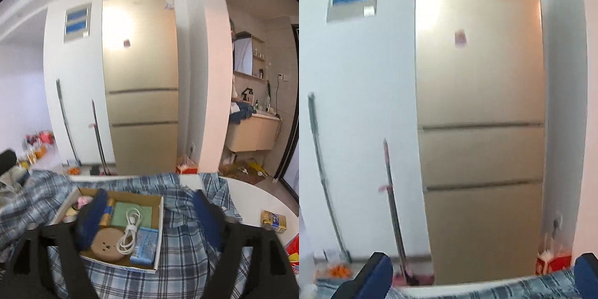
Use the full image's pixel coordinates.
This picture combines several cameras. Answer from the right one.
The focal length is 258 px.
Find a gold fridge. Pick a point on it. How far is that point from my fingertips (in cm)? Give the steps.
Where the fingertips would meet: at (483, 251), depth ~ 13.1 cm
Gold fridge: at (479, 153), depth ~ 103.8 cm
Ahead = object depth - fingertip depth = 103.8 - 13.1 = 90.7 cm
Right of the fingertips ~ -1.8 cm
Down from the fingertips ~ -16.0 cm
Straight-line distance = sqrt(ahead**2 + right**2 + down**2) = sqrt(90.7**2 + (-1.8)**2 + (-16.0)**2) = 92.1 cm
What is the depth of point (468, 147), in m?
1.024
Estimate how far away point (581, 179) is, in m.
1.264
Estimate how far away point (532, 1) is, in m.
0.871
